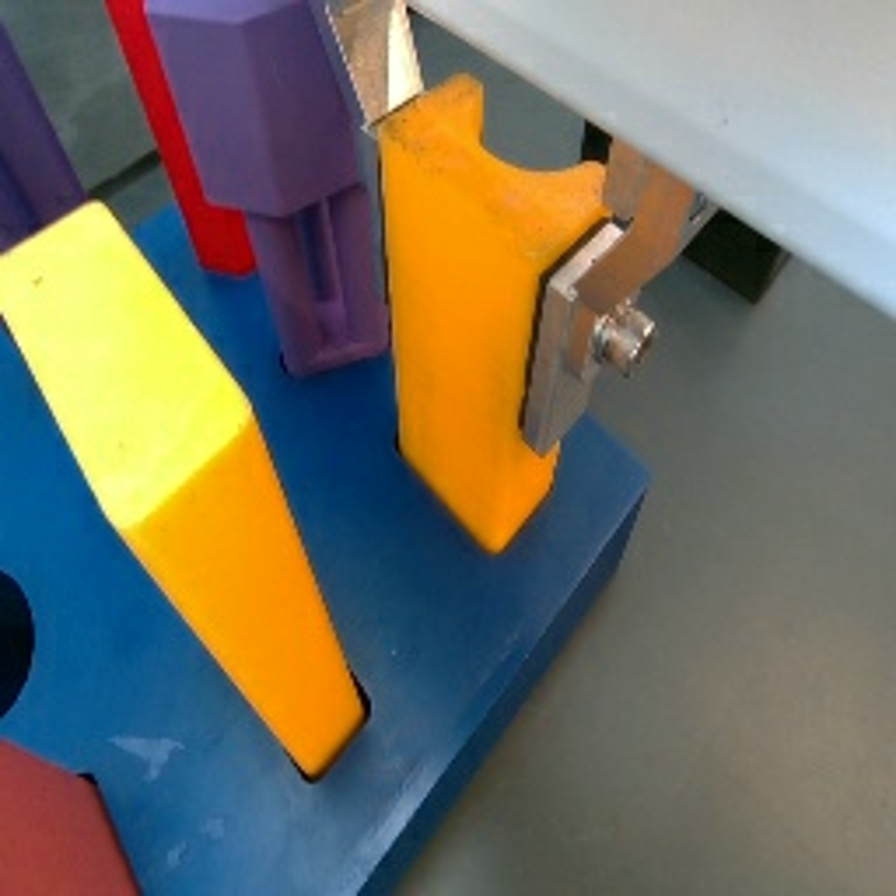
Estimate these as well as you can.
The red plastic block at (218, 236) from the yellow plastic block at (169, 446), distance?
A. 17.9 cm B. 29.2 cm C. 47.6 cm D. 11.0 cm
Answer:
A
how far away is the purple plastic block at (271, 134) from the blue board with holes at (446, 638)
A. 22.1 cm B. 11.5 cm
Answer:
B
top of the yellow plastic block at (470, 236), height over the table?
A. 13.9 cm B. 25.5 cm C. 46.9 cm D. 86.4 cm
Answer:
A
